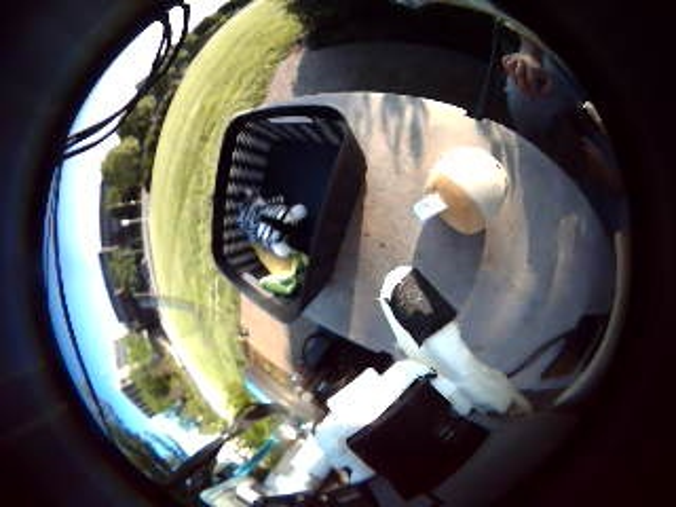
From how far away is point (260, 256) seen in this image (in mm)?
389

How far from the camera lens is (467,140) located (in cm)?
20.4

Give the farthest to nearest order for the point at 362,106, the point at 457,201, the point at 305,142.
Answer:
the point at 305,142 → the point at 362,106 → the point at 457,201

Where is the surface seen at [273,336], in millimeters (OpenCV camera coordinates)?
(-646, 886, 1436)

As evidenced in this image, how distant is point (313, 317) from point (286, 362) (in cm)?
152.5

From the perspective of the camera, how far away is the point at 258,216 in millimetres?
326

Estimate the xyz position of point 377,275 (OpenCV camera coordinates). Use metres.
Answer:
(0.083, 0.054, 0.326)

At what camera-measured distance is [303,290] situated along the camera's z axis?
0.235 meters

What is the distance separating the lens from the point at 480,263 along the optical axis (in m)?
0.235

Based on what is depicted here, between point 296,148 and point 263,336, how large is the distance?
6.045 feet

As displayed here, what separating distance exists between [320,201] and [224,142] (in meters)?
0.252

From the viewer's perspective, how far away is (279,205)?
34.4 centimetres

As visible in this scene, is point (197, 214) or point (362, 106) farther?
point (197, 214)

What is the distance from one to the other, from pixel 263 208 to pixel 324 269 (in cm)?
19.5

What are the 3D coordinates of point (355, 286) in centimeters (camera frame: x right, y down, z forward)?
(4.2, 8.2, 35.3)

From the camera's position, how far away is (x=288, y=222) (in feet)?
1.098

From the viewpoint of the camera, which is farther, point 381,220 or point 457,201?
point 381,220

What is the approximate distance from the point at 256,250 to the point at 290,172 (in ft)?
0.733

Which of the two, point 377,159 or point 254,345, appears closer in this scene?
point 377,159

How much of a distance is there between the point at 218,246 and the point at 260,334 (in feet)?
5.288

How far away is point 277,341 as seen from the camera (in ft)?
4.663

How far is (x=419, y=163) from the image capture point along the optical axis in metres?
0.253

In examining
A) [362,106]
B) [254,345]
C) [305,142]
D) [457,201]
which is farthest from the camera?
[254,345]
